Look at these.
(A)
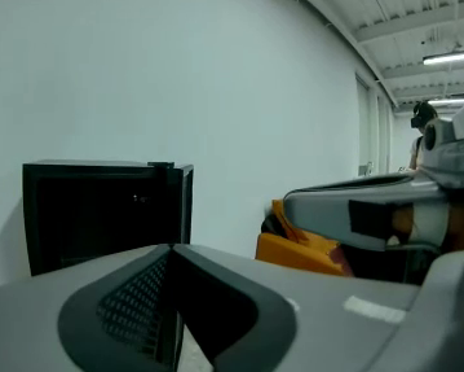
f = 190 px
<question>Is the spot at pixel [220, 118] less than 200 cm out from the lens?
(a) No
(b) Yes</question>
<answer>b</answer>
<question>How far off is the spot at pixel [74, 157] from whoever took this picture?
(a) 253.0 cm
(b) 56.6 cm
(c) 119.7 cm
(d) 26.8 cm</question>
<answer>b</answer>
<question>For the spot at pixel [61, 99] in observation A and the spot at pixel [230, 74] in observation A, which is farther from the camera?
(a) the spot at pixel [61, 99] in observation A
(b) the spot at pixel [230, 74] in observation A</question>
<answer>b</answer>
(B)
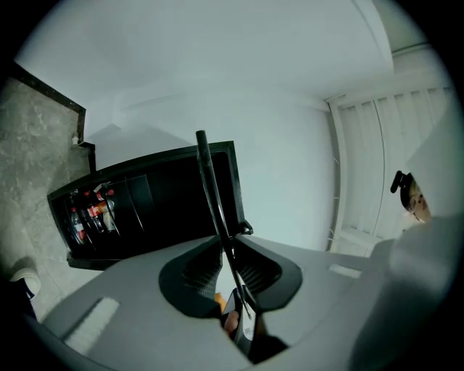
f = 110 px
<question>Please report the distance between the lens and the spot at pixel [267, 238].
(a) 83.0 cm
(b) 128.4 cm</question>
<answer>a</answer>
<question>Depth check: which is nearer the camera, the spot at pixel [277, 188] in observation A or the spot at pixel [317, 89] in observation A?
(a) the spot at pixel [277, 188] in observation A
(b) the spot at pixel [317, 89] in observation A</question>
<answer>a</answer>
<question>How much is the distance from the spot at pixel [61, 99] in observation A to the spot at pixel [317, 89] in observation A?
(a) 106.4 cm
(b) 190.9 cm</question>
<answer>b</answer>
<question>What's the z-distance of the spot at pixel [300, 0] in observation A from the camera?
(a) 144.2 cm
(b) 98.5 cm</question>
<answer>a</answer>
